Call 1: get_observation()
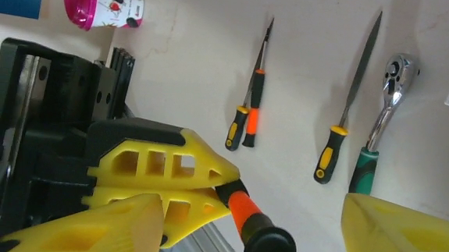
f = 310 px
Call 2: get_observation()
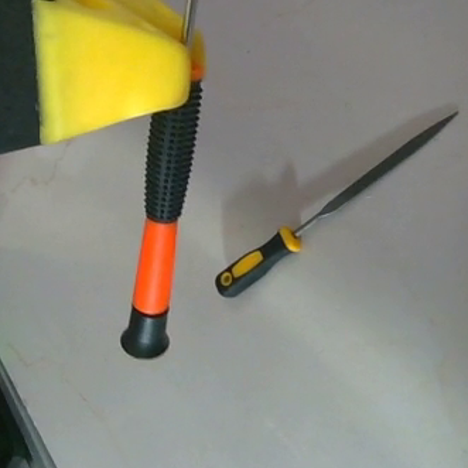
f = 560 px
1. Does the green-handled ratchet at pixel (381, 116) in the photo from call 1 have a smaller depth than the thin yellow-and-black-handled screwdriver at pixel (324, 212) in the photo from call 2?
Yes.
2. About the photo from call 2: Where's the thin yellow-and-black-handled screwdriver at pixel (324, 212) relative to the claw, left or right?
right
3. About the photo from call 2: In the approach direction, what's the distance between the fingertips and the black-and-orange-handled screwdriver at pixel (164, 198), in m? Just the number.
0.068
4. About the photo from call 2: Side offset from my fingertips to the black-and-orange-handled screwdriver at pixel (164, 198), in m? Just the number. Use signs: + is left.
0.020
